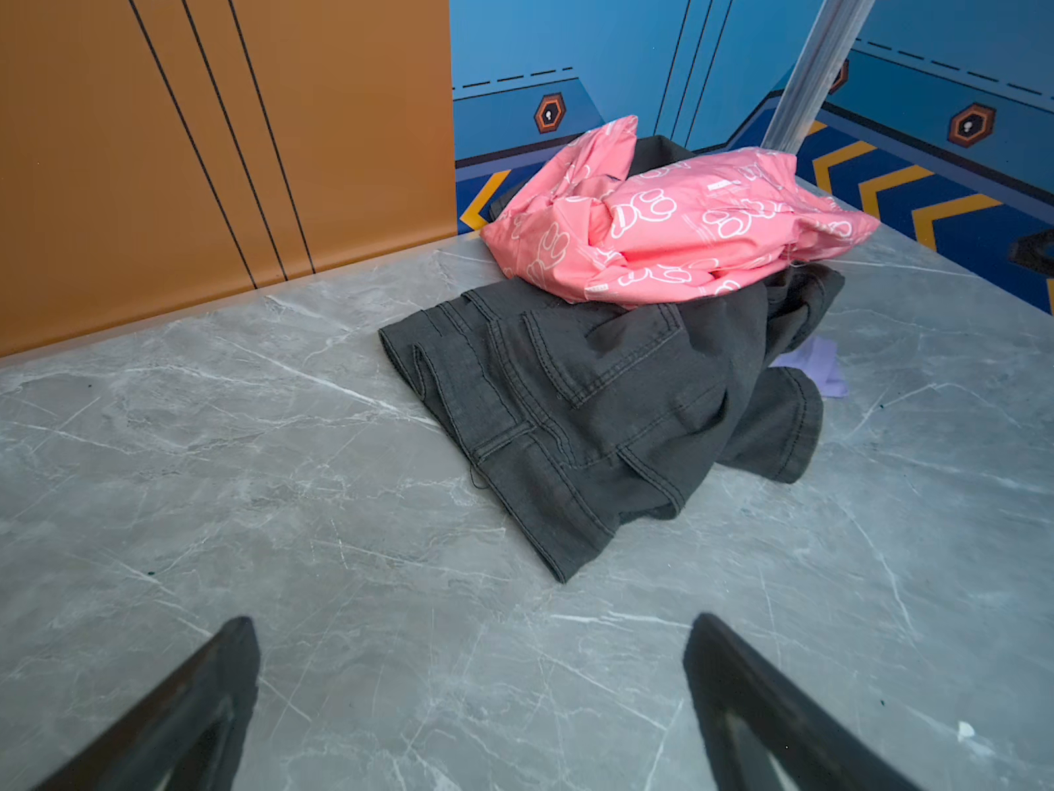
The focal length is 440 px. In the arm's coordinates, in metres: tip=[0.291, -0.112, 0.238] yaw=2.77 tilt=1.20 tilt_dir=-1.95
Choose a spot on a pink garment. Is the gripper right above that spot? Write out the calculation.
Pink garment: at (682, 232)
Spot straight below the gripper: (476, 752)
Offset right in the picture: about 0.195 m
Offset up in the picture: about 0.348 m
Picture right, in the arm's axes = (cos(yaw), sin(yaw)) = (cos(2.77), sin(2.77)) = (-0.932, 0.363)
Picture up, in the arm's axes = (-sin(yaw), cos(yaw)) = (-0.363, -0.932)
Move = offset right * picture right + offset up * picture up = 0.195 * (-0.932, 0.363) + 0.348 * (-0.363, -0.932) = (-0.308, -0.254) m
Target = tip + move = (0.291, -0.112) + (-0.308, -0.254) = (-0.017, -0.366) m
Distance to move = sqrt((-0.308)^2 + (-0.254)^2) = 0.399 m
Lined up (within 0.02 m)? 0.399 >= 0.02, so no
